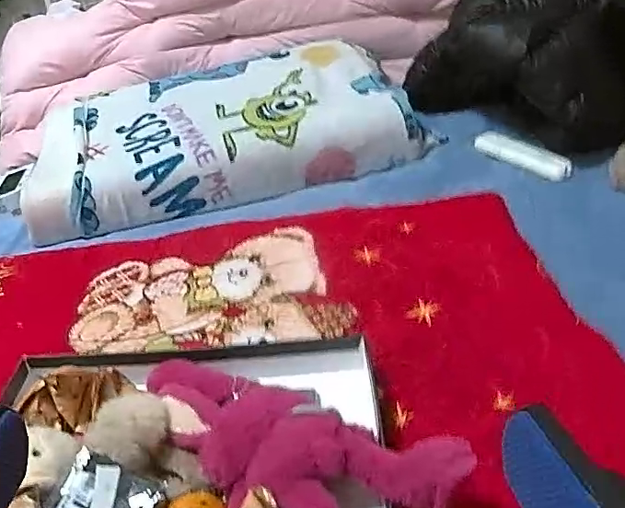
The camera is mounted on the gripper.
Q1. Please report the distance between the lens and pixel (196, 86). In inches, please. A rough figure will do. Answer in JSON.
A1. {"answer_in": 38}

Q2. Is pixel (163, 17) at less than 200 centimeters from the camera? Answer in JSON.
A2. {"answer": true}

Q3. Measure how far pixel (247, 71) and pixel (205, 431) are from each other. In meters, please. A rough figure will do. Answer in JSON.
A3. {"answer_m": 0.78}

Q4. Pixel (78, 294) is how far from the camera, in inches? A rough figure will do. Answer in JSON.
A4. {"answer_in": 25}

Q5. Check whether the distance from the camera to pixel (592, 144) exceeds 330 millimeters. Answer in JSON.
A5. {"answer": true}

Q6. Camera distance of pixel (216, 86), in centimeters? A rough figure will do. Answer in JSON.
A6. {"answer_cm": 95}

